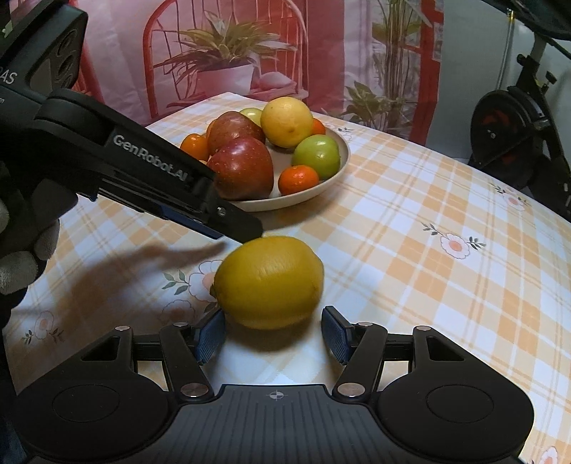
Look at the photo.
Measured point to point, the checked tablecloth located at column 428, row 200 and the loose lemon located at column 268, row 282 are 8.6 inches apart.
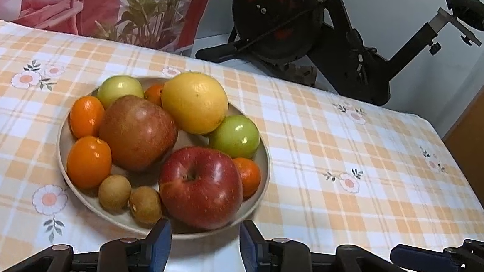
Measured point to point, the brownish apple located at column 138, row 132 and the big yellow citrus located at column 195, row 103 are 2.3 inches apart.
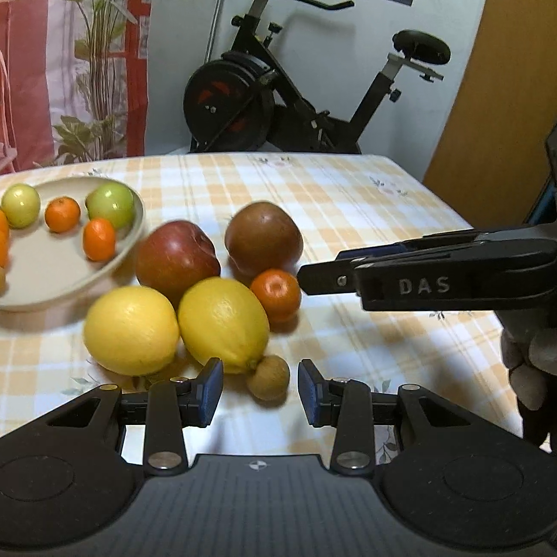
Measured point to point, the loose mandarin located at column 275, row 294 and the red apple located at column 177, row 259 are 2.9 inches apart.
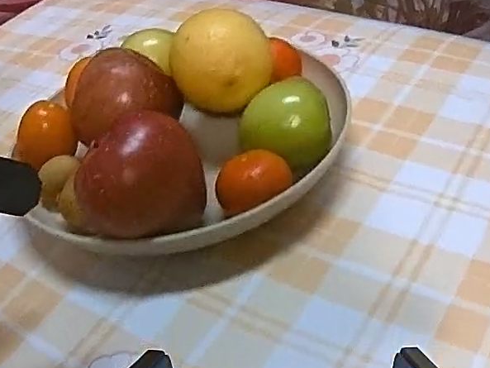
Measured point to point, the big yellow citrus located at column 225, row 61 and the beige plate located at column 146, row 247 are 4.1 inches apart.
